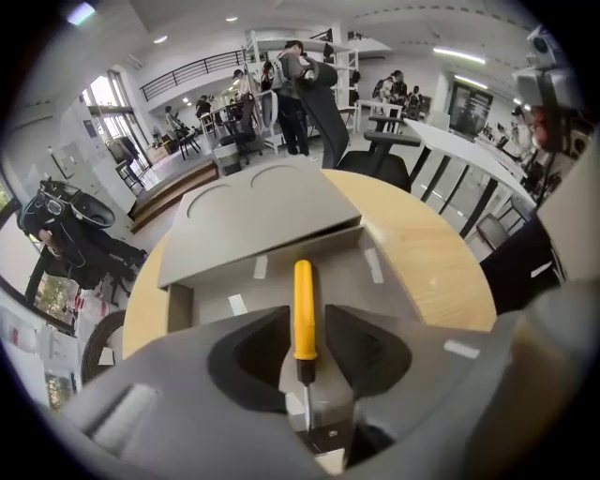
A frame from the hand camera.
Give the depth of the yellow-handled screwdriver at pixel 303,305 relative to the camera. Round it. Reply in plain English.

Around 5 in.

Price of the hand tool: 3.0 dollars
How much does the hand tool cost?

3.0 dollars

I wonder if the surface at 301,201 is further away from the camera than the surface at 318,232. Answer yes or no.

yes

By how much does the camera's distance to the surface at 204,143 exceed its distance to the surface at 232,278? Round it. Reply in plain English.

I'd say 101 in.

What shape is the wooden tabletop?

The wooden tabletop is round.

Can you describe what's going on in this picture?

A gripper holds a screwdriver above an open grey box on a round wooden table. Behind it is a bright, busy workspace with office chairs, white desks and several people standing or working. A railing runs along an upper level at the back.

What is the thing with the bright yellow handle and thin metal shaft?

It is a screwdriver.

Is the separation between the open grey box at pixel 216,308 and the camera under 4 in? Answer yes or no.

no

